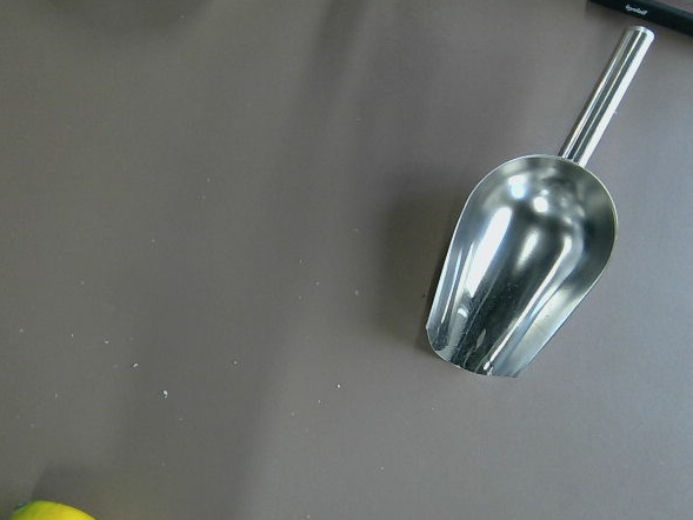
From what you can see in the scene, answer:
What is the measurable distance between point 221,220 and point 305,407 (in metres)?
0.14

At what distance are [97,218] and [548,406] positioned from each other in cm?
32.8

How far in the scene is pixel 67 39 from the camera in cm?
37.4

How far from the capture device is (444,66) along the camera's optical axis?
1.251 ft

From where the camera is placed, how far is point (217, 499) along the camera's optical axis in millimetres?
354

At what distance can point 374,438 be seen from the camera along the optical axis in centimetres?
36.0

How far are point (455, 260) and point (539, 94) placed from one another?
0.14 metres

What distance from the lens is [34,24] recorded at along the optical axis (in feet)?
1.23

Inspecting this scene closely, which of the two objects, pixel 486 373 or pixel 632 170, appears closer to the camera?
pixel 486 373

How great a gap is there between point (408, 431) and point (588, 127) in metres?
0.23

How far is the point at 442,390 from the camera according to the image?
36.4 centimetres

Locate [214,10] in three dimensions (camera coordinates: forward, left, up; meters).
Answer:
(0.379, 0.091, 0.172)

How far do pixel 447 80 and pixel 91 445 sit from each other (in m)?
0.34

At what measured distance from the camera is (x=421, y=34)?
0.38m

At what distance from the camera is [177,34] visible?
37.7 cm

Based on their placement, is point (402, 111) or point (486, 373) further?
point (402, 111)

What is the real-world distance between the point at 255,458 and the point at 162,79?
262 millimetres

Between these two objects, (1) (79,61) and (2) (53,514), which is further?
(1) (79,61)

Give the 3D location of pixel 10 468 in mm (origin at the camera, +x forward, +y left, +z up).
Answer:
(351, 216, -134)

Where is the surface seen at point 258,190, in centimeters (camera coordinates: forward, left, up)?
(37.0, 6.0, 4.7)

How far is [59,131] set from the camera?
0.37m
